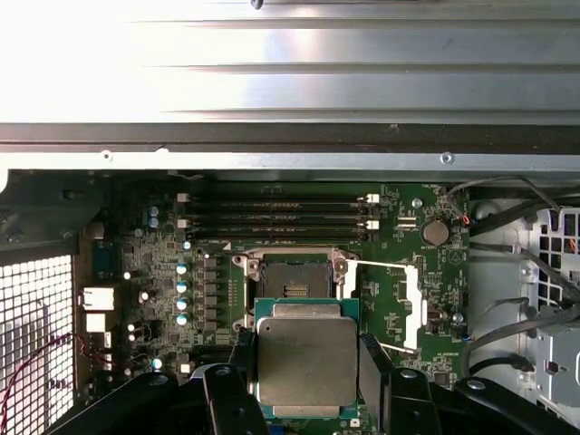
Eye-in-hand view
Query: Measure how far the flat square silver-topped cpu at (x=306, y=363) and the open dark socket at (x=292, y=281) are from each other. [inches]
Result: 5.7 in
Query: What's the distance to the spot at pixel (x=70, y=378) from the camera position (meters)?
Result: 0.260 m
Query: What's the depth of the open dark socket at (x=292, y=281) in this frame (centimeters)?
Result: 29.7 cm
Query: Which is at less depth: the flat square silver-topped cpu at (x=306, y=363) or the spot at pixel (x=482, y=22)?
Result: the flat square silver-topped cpu at (x=306, y=363)
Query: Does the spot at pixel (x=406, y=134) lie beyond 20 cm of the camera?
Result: no
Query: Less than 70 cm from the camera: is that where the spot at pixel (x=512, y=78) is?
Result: yes
